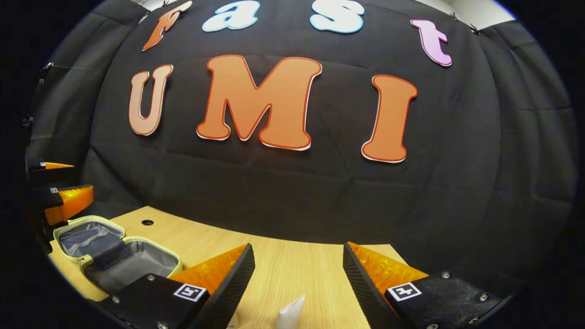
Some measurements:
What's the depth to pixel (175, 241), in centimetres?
49.3 cm

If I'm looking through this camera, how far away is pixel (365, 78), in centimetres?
48.3 cm

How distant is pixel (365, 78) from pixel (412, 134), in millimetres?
247 mm

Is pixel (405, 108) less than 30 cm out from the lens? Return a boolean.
false

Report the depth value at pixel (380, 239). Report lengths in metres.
0.610 m

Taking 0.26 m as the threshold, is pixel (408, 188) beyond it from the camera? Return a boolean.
true

